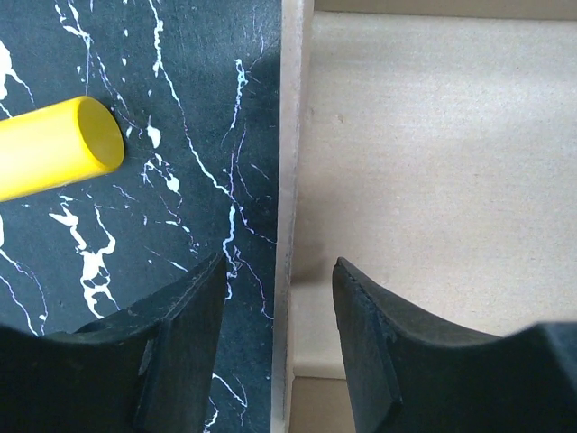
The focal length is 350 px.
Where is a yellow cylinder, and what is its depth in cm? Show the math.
Position in the image: (63, 143)
Edge pixels: (44, 108), (65, 184)
Span in pixels = sqrt((65 - 44)**2 + (184 - 108)**2) = 79 px
Actual span ~ 2.8 cm
Distance from the camera = focal length * actual span / span in pixels = 350 * 2.8 / 79 = 12.4 cm
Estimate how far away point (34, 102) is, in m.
0.15
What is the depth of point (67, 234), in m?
0.17
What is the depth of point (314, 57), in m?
0.14
